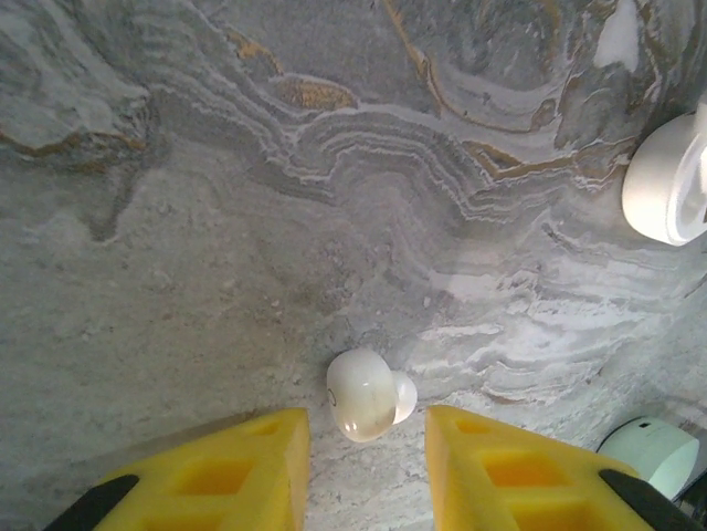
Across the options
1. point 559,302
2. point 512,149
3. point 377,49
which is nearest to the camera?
point 377,49

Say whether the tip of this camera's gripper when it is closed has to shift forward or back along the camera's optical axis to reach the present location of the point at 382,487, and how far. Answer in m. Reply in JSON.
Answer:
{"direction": "forward", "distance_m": 0.033}

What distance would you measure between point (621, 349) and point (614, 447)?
55 mm

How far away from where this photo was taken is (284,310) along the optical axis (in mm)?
89

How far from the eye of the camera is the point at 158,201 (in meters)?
0.069

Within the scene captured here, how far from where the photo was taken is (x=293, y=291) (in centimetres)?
8.8

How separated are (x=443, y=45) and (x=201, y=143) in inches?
2.08

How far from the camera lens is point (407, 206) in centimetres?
9.7

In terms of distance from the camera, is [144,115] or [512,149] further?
[512,149]

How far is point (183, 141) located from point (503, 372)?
11.7 cm

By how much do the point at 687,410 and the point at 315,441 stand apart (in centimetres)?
27.7

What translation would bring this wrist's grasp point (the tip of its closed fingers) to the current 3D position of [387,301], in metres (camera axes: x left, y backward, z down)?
(-0.005, -0.010, -0.027)

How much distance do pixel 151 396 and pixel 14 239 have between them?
0.035 metres

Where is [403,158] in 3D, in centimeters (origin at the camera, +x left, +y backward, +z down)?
(-1.0, -9.2, -2.3)

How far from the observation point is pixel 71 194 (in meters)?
0.063

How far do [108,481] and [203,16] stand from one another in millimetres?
69

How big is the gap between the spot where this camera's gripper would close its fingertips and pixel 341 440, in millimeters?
21

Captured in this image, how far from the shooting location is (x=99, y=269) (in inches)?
2.68

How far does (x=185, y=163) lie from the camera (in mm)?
70

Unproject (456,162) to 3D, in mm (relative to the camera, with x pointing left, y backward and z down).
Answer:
(-23, -100, -24)

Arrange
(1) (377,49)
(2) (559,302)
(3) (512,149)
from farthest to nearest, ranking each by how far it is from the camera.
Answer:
1. (2) (559,302)
2. (3) (512,149)
3. (1) (377,49)

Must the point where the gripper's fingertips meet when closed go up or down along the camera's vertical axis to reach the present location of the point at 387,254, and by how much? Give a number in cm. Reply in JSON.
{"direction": "up", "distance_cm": 3.8}

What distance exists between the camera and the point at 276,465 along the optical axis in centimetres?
6.6

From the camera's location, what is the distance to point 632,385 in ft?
0.676

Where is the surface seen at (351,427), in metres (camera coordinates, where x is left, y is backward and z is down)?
(0.001, -0.092, 0.034)

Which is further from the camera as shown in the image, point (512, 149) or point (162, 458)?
point (512, 149)
